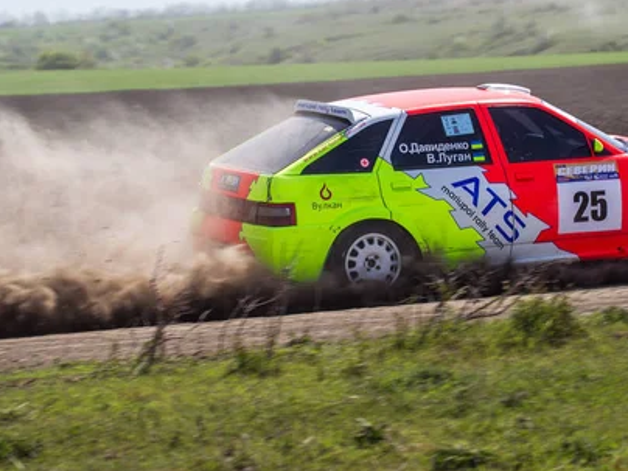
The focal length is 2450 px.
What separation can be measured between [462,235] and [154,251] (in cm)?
304

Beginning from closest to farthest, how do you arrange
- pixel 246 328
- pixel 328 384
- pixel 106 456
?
pixel 106 456, pixel 328 384, pixel 246 328

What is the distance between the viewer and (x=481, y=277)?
19487 mm

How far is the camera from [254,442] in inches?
469

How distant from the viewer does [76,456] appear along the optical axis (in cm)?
1171

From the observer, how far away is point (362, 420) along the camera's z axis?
40.9 feet

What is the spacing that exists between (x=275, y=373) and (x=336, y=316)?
3.80m

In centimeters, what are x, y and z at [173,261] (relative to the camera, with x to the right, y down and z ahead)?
(-113, 21, 1965)

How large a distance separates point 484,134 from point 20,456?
27.9ft

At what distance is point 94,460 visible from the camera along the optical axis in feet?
37.9

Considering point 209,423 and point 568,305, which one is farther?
point 568,305

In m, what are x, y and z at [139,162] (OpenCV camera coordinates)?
(-2.81, -1.17, 39.35)

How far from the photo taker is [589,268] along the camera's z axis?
21.1 meters

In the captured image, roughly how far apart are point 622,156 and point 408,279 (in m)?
2.26

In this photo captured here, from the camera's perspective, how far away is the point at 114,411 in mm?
12877

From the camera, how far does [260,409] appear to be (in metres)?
12.8

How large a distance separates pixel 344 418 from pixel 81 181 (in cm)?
2321

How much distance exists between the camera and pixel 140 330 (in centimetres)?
1757

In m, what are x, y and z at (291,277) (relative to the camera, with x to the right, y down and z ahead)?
(-0.17, 0.32, 18.64)

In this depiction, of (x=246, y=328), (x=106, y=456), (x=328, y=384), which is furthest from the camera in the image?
(x=246, y=328)

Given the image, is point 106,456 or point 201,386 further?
point 201,386

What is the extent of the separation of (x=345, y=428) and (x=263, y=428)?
41cm
